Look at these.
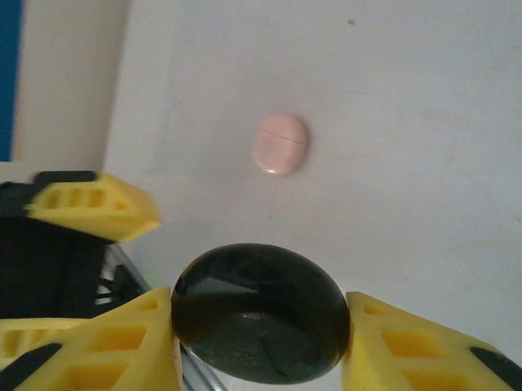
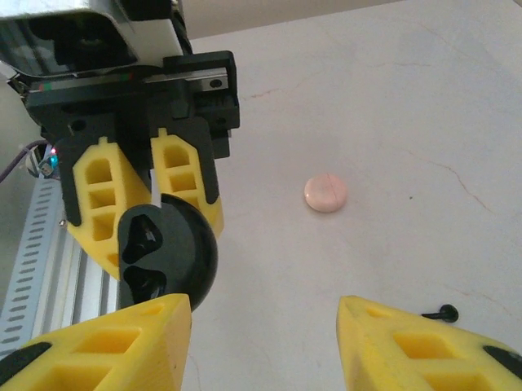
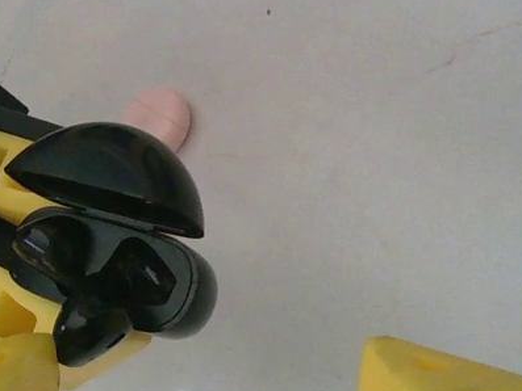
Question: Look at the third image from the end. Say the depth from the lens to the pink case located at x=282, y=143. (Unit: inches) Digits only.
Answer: 9.6

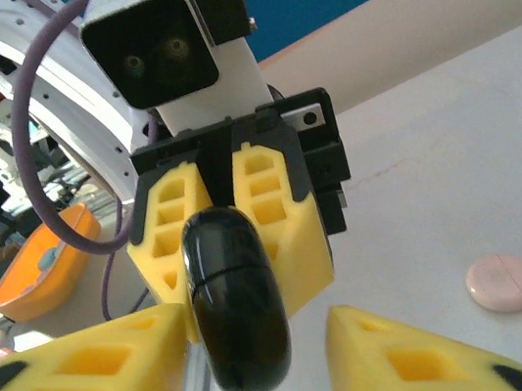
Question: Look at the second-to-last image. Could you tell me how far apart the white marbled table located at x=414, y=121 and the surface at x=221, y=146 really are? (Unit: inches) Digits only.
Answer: 4.4

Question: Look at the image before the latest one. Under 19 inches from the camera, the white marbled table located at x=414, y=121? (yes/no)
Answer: Yes

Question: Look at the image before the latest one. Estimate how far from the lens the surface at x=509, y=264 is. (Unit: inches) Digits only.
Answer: 9.0

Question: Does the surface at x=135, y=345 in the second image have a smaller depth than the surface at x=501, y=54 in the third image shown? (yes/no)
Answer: Yes

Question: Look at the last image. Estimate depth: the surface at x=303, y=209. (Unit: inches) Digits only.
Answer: 4.7

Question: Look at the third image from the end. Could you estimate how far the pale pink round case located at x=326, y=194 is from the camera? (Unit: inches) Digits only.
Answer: 14.6

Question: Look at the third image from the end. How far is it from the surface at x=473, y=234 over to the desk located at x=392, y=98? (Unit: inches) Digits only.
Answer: 9.0

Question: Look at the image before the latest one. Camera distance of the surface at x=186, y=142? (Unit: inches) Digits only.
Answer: 12.8

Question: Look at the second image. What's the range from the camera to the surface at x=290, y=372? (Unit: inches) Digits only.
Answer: 11.5

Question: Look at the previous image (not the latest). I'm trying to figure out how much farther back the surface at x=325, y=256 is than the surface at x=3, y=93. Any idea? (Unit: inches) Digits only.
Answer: 3.9

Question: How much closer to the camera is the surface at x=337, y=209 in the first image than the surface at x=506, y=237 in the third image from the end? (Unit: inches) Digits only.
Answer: 4.3

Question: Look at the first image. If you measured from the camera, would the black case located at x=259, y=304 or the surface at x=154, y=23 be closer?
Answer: black case located at x=259, y=304

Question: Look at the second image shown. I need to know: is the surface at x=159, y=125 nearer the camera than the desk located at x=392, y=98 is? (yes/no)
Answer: Yes

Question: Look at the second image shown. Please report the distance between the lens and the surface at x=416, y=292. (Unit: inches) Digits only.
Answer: 12.5

